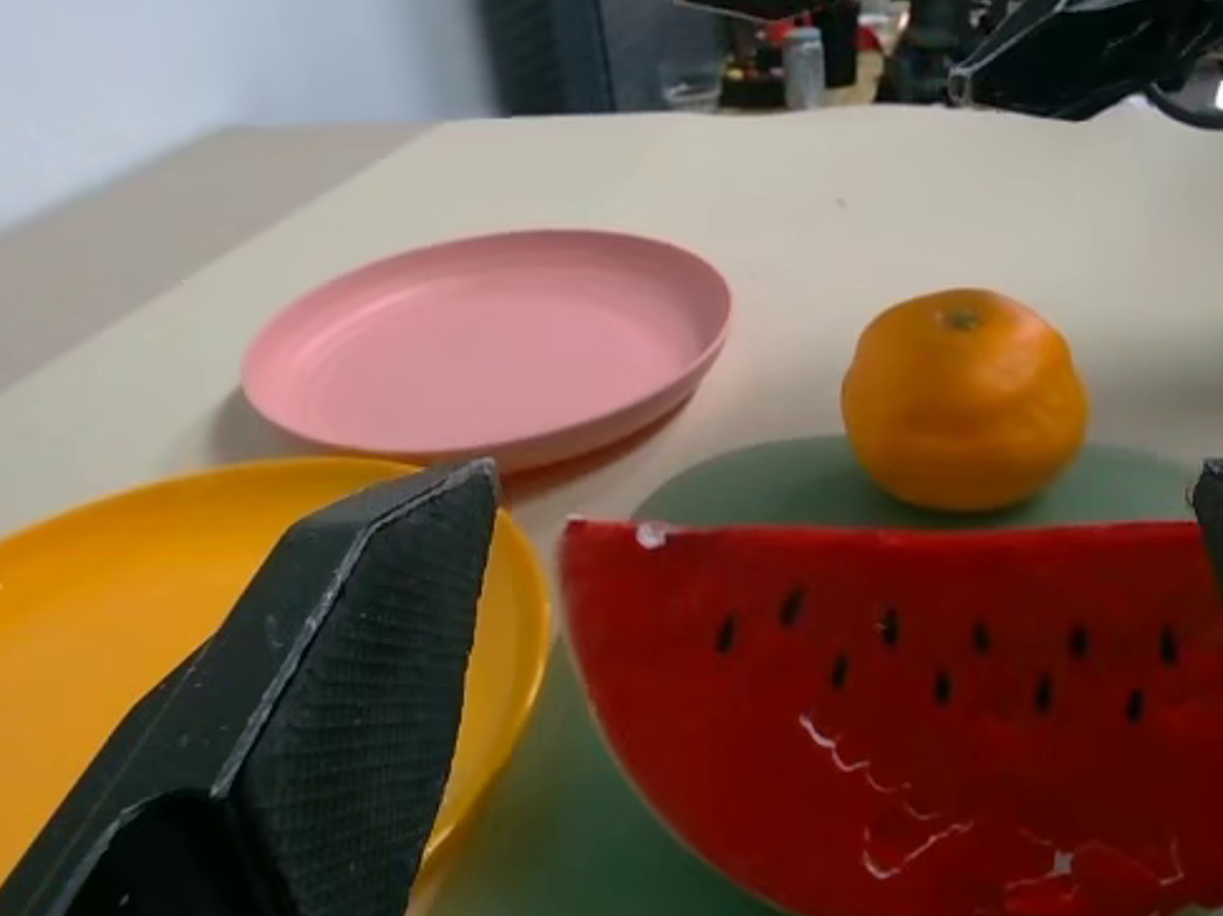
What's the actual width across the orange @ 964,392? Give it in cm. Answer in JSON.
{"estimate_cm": 7.2}

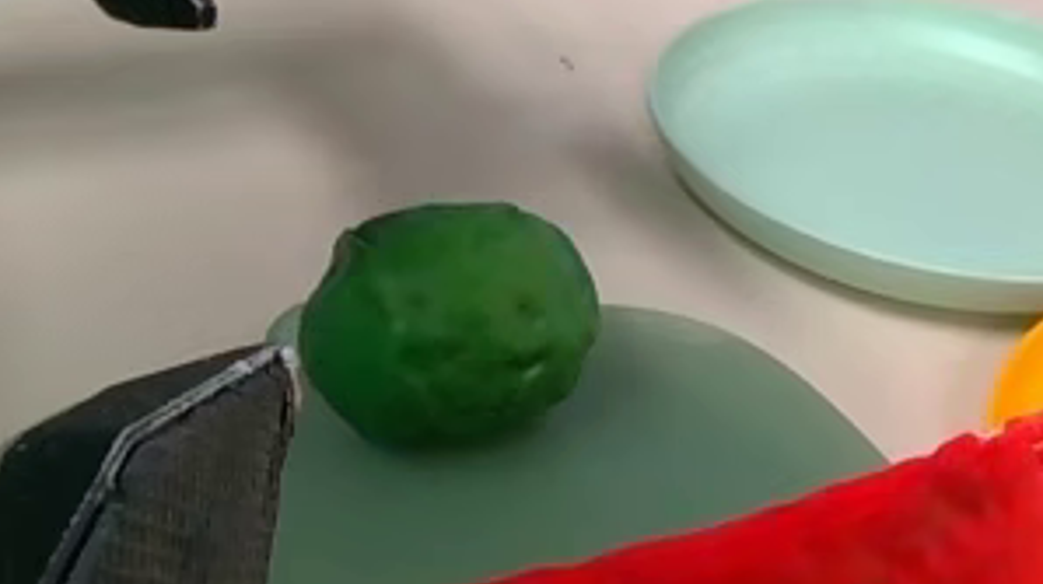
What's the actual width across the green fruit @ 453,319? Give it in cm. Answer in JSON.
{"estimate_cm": 6.9}

